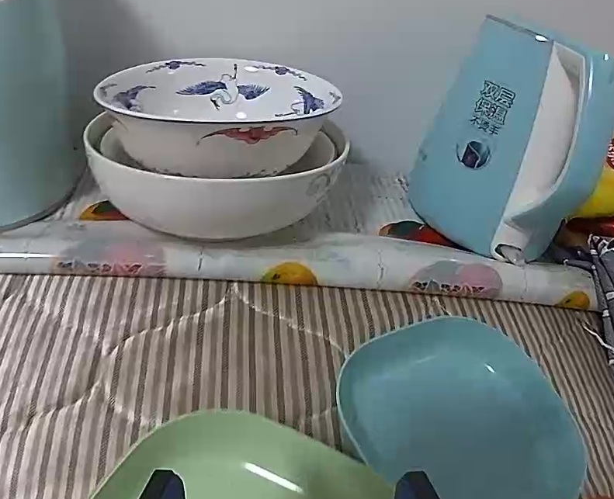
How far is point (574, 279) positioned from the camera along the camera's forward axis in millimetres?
368

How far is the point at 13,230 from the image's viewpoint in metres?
0.33

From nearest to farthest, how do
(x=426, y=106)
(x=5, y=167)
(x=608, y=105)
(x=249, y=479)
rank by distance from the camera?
(x=249, y=479), (x=608, y=105), (x=5, y=167), (x=426, y=106)

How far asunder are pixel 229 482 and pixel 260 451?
2.2 centimetres

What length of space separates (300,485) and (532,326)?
247 millimetres

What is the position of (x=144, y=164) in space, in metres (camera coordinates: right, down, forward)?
(-0.108, -0.062, 0.310)

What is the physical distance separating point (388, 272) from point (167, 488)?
0.837ft

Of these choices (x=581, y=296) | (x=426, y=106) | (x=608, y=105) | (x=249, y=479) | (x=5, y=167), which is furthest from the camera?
(x=426, y=106)

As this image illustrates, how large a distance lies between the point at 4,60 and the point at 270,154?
201mm

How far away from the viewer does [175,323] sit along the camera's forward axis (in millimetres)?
290

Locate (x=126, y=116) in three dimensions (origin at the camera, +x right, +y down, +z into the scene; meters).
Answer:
(-0.107, -0.086, 0.271)

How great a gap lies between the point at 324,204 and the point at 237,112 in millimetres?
114

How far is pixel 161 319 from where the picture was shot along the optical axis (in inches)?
11.43

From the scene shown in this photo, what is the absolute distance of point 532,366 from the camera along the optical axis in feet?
0.91

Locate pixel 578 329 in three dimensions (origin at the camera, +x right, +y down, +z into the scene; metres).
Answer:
(0.238, 0.058, 0.365)

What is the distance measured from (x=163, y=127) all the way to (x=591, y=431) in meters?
0.35

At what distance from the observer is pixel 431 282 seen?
33.8 cm

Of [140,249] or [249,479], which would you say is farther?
[140,249]

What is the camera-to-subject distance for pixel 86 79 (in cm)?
40.5

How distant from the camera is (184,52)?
0.41 m

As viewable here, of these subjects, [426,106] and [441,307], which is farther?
[426,106]

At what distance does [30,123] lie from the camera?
305mm

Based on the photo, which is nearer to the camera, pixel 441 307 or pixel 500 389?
pixel 500 389
